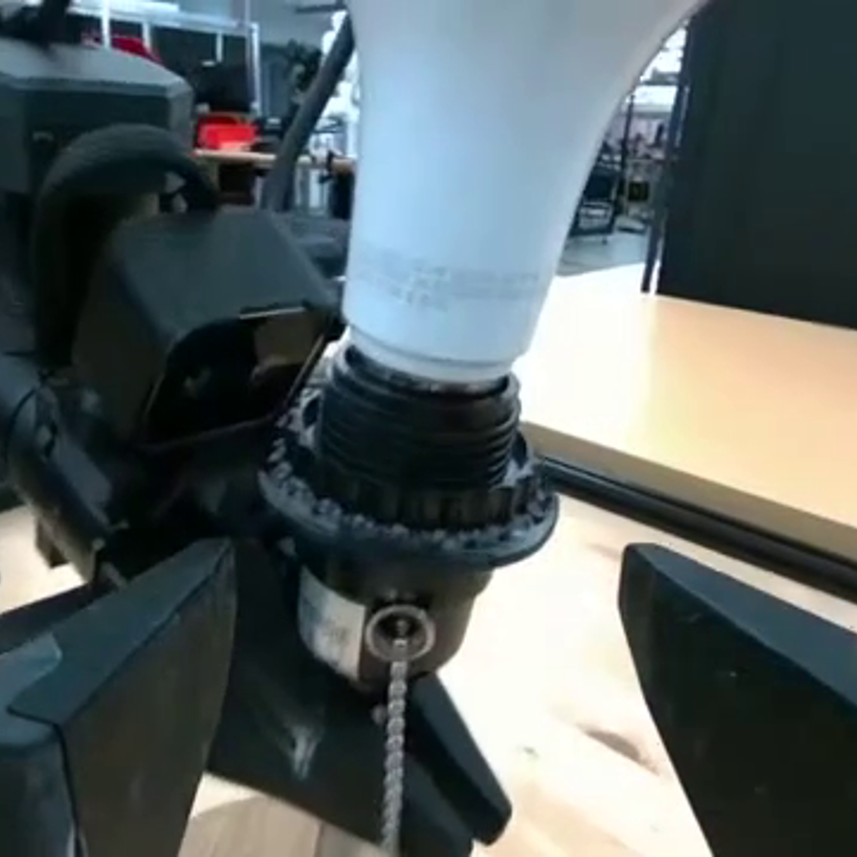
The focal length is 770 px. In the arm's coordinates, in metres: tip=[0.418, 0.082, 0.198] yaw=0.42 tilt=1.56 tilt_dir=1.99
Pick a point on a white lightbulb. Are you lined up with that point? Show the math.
White lightbulb: pixel (493, 74)
Spot straight below the gripper: below the image
Offset right in the image ≈ 0.012 m
Offset up in the image ≈ 0.023 m
Image right, in the arm's axes = (cos(yaw), sin(yaw)) = (cos(0.42), sin(0.42)) = (0.913, 0.408)
Image up, in the arm's axes = (-sin(yaw), cos(yaw)) = (-0.408, 0.913)
Move = offset right × image right + offset up × image up = 0.012 × (0.913, 0.408) + 0.023 × (-0.408, 0.913) = (0.002, 0.026) m
Target = tip + move = (0.418, 0.082) + (0.002, 0.026) = (0.420, 0.108) m
Distance to move = √(0.002² + 0.026²) = 0.026 m
Lined up (within 0.02 m)? 0.026 ≥ 0.02, so no
